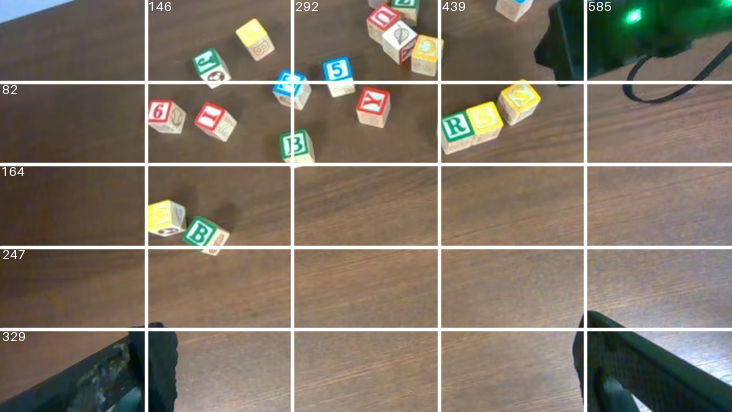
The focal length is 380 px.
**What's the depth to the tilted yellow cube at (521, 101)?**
396 millimetres

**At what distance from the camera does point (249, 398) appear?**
384 millimetres

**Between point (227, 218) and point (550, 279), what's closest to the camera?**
point (550, 279)

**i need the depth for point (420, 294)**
390 millimetres

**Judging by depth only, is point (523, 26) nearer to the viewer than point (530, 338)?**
no

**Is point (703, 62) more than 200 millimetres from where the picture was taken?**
yes

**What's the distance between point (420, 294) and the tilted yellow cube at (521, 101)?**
225 millimetres

